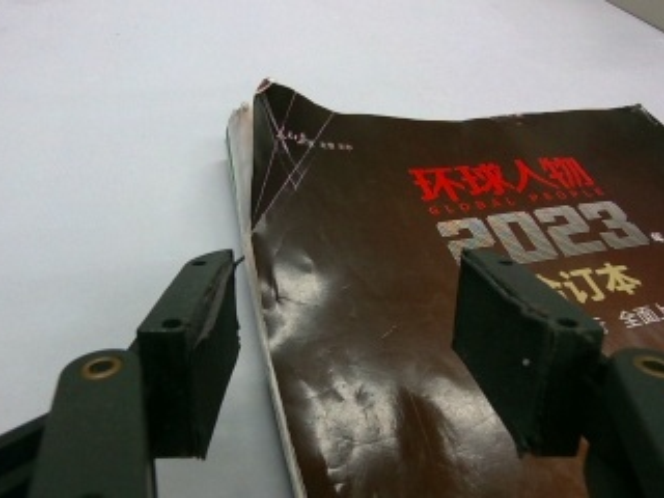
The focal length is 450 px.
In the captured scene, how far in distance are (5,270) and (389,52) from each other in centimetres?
23.0

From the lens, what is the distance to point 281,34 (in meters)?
0.275

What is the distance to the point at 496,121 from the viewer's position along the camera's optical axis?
0.216 metres

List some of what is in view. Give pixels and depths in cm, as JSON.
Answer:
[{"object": "magazine", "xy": [366, 289], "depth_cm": 14.2}]

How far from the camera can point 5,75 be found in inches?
8.36

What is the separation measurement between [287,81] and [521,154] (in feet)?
0.398

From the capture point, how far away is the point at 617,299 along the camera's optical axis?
0.502 feet

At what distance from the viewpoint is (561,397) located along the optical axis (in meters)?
0.070

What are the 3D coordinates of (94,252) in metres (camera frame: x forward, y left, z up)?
(0.146, 0.079, -0.001)

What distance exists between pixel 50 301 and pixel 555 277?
16.3cm

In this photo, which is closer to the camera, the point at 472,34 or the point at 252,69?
the point at 252,69

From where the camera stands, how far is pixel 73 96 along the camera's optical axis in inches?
8.09

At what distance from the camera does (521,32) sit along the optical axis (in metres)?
0.313

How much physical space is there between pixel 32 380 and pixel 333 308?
3.31 inches

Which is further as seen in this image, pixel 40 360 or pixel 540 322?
pixel 40 360

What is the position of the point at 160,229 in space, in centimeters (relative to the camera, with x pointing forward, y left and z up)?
(15.6, 6.0, 0.7)

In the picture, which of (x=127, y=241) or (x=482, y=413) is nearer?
(x=482, y=413)

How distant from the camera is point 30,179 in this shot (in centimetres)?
16.5
